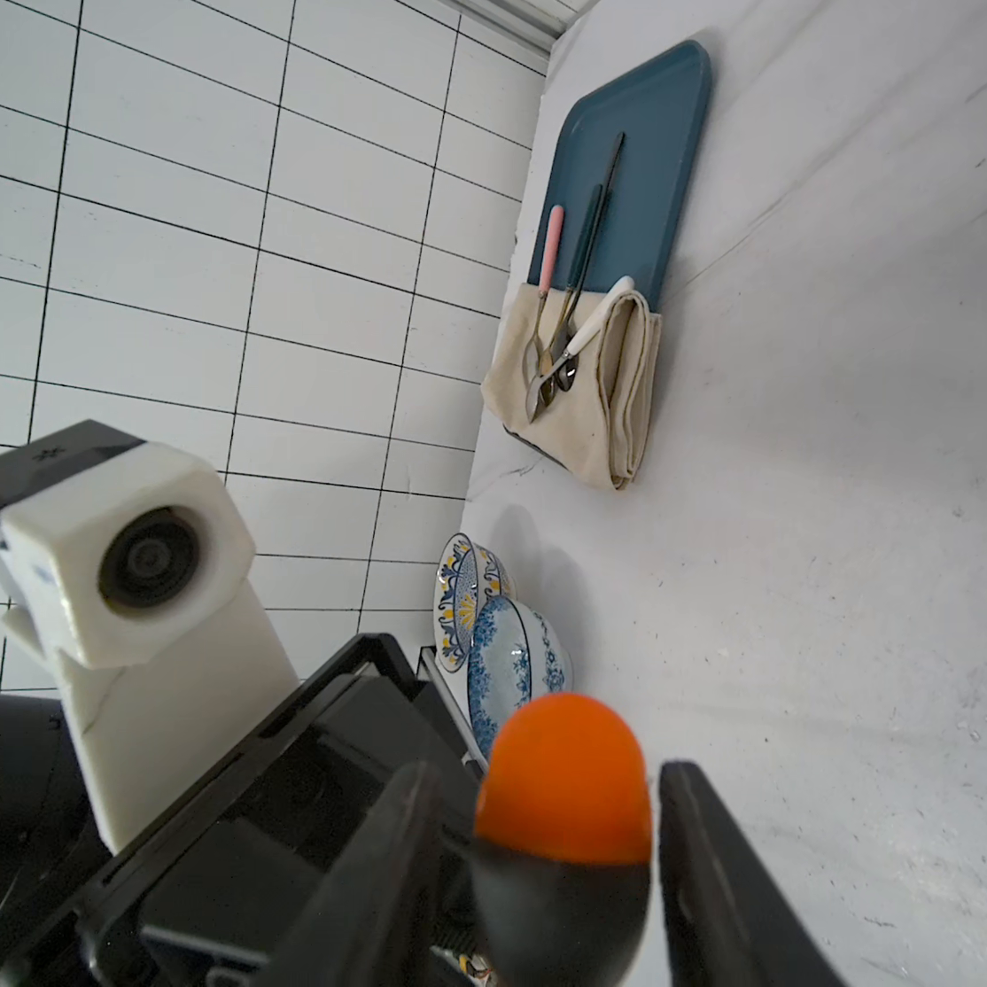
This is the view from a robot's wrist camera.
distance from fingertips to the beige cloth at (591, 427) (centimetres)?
38.5 cm
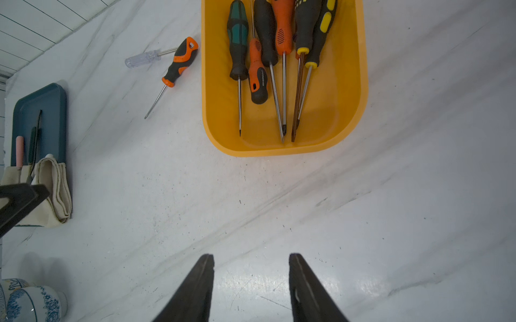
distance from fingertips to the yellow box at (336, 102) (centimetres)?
19.6 cm
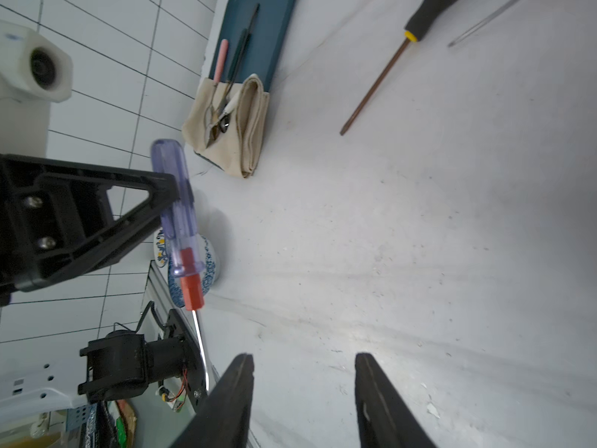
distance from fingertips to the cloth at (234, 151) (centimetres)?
36.9 cm
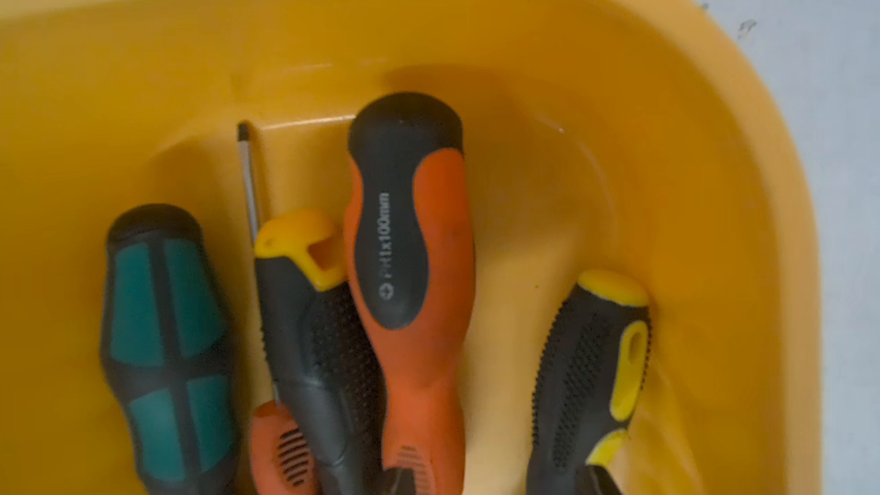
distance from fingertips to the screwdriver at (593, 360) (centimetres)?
3.4 cm
